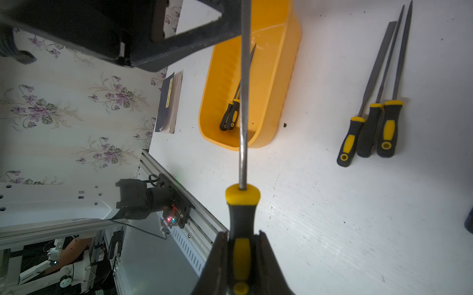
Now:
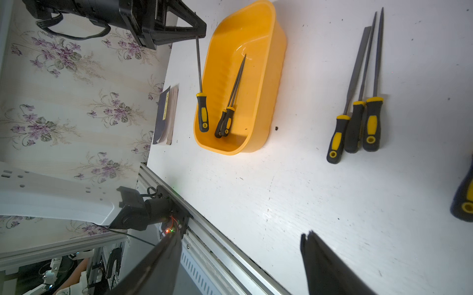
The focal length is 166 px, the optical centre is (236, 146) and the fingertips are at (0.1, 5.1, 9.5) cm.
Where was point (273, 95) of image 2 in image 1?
[283, 90]
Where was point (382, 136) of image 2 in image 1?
[399, 142]
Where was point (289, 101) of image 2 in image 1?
[300, 97]
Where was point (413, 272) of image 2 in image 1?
[417, 281]
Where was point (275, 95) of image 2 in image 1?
[285, 90]
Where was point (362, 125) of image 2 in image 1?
[377, 128]
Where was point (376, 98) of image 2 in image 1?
[395, 101]
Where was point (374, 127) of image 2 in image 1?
[391, 133]
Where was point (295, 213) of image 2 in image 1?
[299, 213]
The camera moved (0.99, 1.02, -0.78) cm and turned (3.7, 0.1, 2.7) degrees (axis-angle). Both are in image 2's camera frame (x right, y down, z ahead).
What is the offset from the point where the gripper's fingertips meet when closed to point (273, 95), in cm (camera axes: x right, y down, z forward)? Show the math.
Match in image 1: (283, 90)
Lens distortion: small
Corrected for the turn = (283, 90) rotated by (-3.7, -0.1, -2.7) degrees = (279, 100)
Disparity in x = 279 - 273 = 6 px, too small to triangulate
Estimated depth: about 28.3 cm
Right of the camera: about 6.3 cm
Down from the camera: about -8.1 cm
Offset = (right, down, depth) - fingertips = (6.3, -8.1, 28.3) - (0.1, 5.1, 9.5) = (6.2, -13.2, 18.8) cm
Would closing now pinch that exact spot? no
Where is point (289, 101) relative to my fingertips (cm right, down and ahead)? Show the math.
Match in image 1: (300, 97)
Lens distortion: small
Corrected for the turn = (300, 97) rotated by (-3.7, -0.1, -2.7) degrees = (296, 106)
Disparity in x = 296 - 289 = 7 px, too small to triangulate
Estimated depth: about 28.1 cm
Right of the camera: about 8.9 cm
Down from the camera: about -7.1 cm
Offset = (right, down, depth) - fingertips = (8.9, -7.1, 28.1) - (0.1, 5.1, 9.5) = (8.8, -12.2, 18.6) cm
Would closing now pinch that exact spot? no
